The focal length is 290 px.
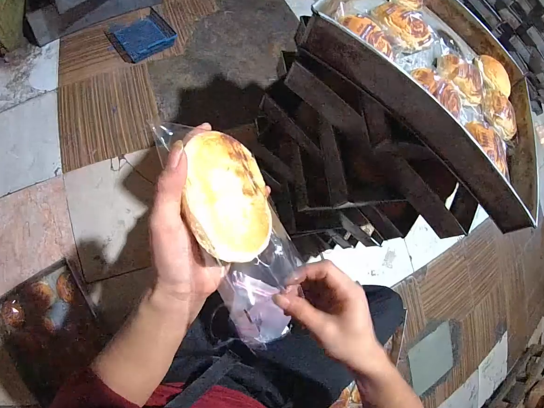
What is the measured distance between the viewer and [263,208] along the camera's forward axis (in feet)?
0.803

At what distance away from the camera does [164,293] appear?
0.661 feet

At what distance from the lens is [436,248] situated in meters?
1.142

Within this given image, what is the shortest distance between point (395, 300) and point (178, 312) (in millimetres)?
495

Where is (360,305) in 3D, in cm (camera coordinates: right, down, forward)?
(8.6, 9.5, 25.0)

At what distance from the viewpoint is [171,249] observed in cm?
18.8

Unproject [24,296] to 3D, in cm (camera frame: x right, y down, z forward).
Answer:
(-78.0, 30.3, 61.9)

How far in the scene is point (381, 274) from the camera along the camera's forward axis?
3.382 ft

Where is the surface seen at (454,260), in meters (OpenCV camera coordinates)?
(0.874, 0.261, 1.137)

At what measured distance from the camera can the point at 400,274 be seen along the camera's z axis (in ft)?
3.439

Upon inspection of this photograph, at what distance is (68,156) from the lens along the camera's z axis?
799 millimetres

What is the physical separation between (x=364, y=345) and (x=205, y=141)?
0.235m

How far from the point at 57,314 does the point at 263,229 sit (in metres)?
0.836

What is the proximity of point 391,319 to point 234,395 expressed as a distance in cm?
34.3

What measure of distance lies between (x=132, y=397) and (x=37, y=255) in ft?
2.548

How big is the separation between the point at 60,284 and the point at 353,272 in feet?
3.348

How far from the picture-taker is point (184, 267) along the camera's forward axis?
0.646ft

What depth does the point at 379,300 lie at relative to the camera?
0.539 meters
